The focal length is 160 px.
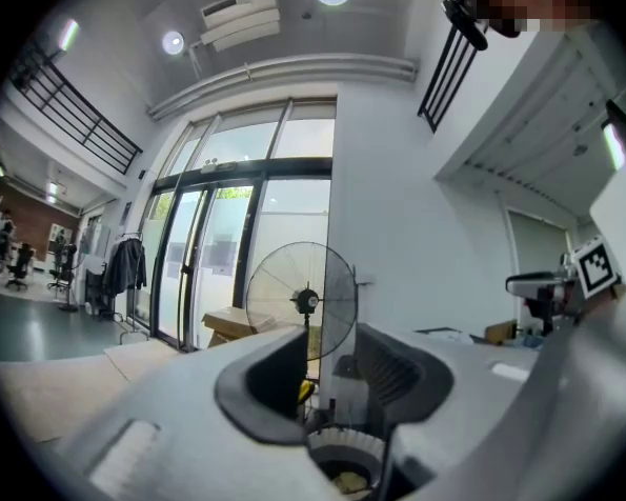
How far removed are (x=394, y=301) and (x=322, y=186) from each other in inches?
61.78

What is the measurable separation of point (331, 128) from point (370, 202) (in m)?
1.633

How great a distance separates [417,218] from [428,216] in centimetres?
14.4

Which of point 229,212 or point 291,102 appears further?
point 291,102

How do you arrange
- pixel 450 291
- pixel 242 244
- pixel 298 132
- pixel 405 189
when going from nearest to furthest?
1. pixel 450 291
2. pixel 405 189
3. pixel 242 244
4. pixel 298 132

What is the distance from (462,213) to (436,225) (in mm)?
449

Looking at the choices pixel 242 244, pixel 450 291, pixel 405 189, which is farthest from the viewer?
pixel 242 244

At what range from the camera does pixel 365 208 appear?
1.447 meters

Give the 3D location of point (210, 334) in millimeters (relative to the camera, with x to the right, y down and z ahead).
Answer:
(-1308, 1059, 1724)

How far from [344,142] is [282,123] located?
135.6 cm

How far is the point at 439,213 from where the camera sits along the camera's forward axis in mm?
1342

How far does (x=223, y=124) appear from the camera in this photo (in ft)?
8.486

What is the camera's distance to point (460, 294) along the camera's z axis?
1150 millimetres

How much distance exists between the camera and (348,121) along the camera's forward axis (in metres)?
1.739

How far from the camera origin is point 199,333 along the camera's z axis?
5.731 ft

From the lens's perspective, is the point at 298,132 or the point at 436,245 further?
the point at 298,132

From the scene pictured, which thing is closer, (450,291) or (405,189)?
(450,291)

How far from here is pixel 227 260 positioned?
1876 millimetres

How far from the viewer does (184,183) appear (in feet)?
7.309

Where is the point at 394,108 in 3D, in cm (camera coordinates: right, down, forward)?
(118.5, -215.7, 173.0)

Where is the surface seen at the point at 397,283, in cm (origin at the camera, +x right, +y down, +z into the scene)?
(73.6, 29.6, 127.1)

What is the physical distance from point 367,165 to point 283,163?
111.8cm

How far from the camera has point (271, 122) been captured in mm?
2344
